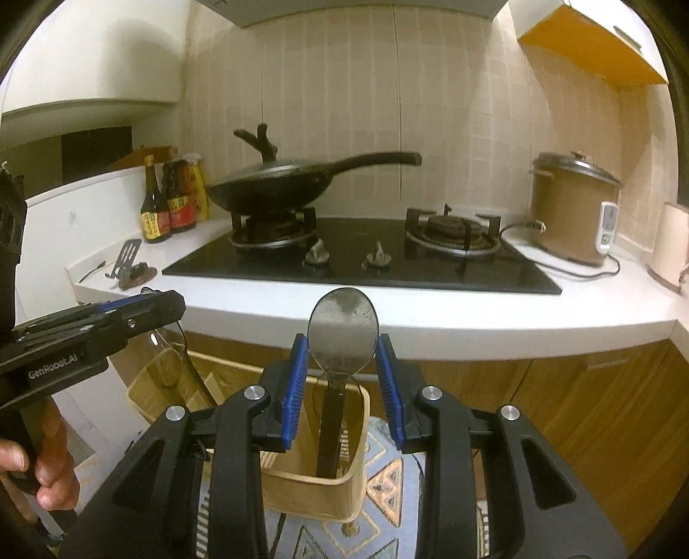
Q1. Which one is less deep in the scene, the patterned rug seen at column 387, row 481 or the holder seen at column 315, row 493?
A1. The holder.

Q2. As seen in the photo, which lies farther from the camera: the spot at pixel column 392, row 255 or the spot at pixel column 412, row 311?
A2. The spot at pixel column 392, row 255.

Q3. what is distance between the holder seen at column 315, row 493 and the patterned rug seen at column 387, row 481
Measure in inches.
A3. Approx. 5.2 inches.

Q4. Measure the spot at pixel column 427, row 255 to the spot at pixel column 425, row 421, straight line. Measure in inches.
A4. Approx. 17.0 inches.

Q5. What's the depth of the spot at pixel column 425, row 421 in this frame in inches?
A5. Approx. 2.8 inches.

